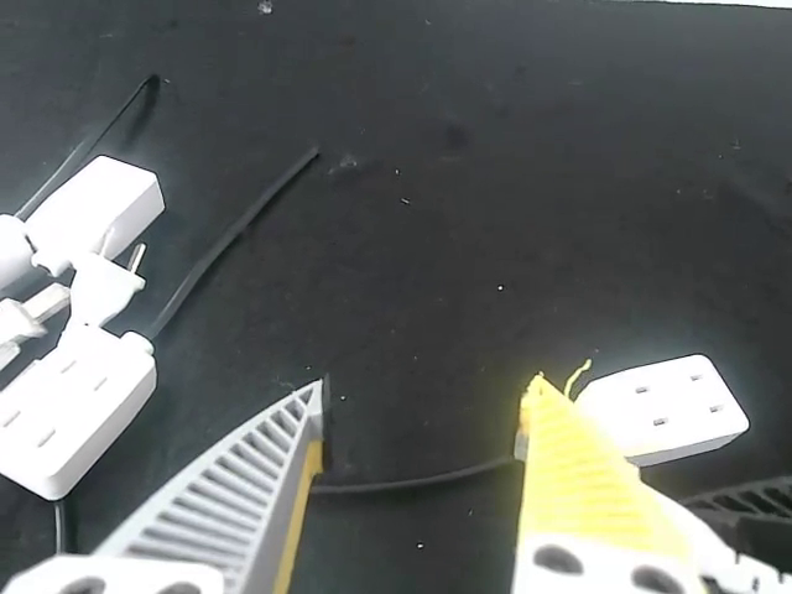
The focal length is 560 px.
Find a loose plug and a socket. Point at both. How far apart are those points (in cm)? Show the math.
Loose plug: at (104, 290), depth ≈ 20.5 cm
Socket: at (663, 410), depth ≈ 18.6 cm
Difference across the image ≈ 19.7 cm
Depth difference = 20.5 - 18.6 = 1.9 cm
Straight-line distance = sqrt(difference across the image^2 + depth difference^2) = sqrt(19.7^2 + 1.9^2) = 19.8 cm
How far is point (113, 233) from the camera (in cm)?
21.8
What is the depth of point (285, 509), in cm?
9.2
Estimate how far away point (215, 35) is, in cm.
33.4
